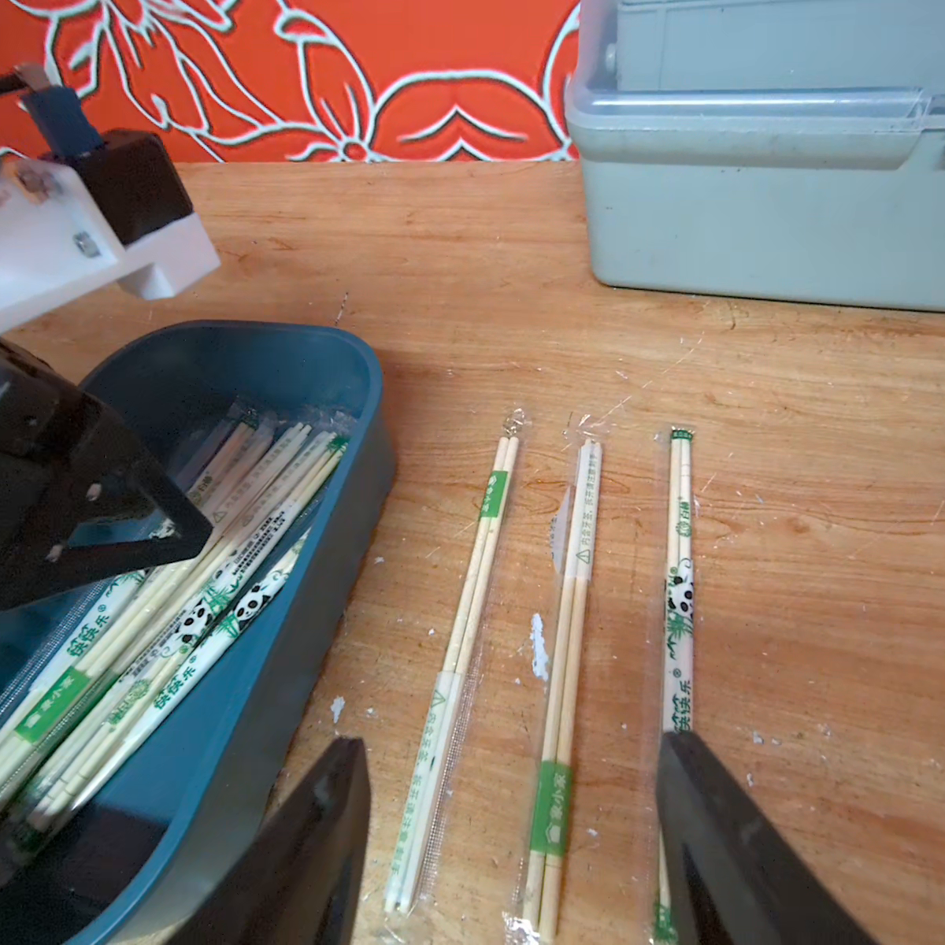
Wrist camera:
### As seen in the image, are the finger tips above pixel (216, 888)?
Yep.

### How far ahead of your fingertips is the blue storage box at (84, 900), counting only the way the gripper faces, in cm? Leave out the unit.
4.4

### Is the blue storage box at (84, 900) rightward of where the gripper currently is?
Nope.

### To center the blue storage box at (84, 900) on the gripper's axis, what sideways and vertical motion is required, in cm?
left by 16.1, then down by 13.7

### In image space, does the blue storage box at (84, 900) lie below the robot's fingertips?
Yep.

